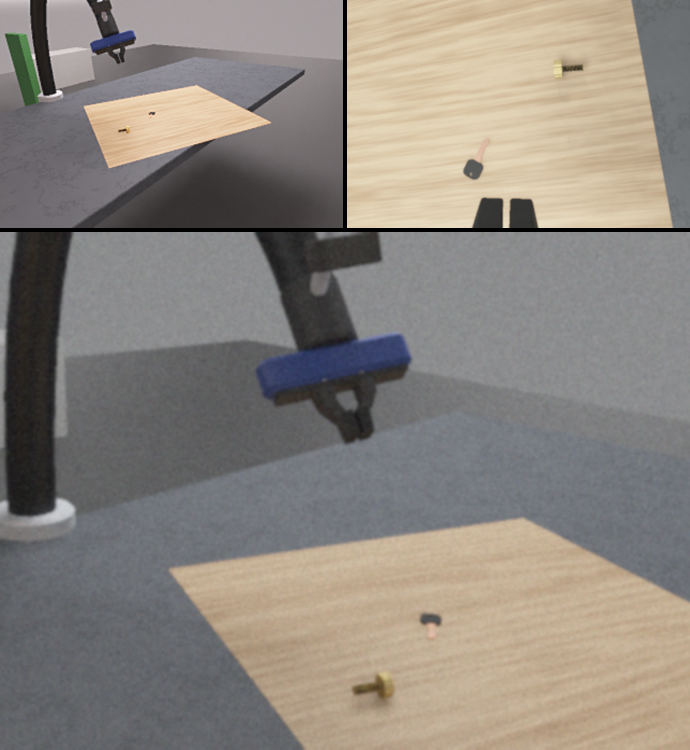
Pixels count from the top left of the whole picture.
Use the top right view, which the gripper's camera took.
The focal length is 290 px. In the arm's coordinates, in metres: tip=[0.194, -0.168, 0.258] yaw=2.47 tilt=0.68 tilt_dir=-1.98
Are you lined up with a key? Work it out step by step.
Key: at (476, 163)
Spot straight below the gripper: (544, 186)
Error right in the picture ≈ -0.074 m
Error up in the picture ≈ 0.023 m
Picture right, in the arm's axes = (cos(yaw), sin(yaw)) = (cos(2.47), sin(2.47)) = (-0.783, 0.622)
Picture up, in the arm's axes = (-sin(yaw), cos(yaw)) = (-0.622, -0.783)
Move = error right · picture right + error up · picture up = -0.074 · (-0.783, 0.622) + 0.023 · (-0.622, -0.783) = (0.044, -0.064) m
New position = tip + move = (0.194, -0.168) + (0.044, -0.064) = (0.238, -0.232) m
Length of the move = √(0.044² + (-0.064)²) = 0.078 m
Lined up (within 0.02 m)? 0.078 ≥ 0.02, so no
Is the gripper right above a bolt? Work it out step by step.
Bolt: at (564, 69)
Spot straight below the gripper: (544, 186)
Error right in the picture ≈ 0.021 m
Error up in the picture ≈ 0.121 m
Picture right, in the arm's axes = (cos(yaw), sin(yaw)) = (cos(2.47), sin(2.47)) = (-0.783, 0.622)
Picture up, in the arm's axes = (-sin(yaw), cos(yaw)) = (-0.622, -0.783)
Move = error right · picture right + error up · picture up = 0.021 · (-0.783, 0.622) + 0.121 · (-0.622, -0.783) = (-0.092, -0.082) m
New position = tip + move = (0.194, -0.168) + (-0.092, -0.082) = (0.102, -0.250) m
Length of the move = √((-0.092)² + (-0.082)²) = 0.123 m
Lined up (within 0.02 m)? 0.123 ≥ 0.02, so no
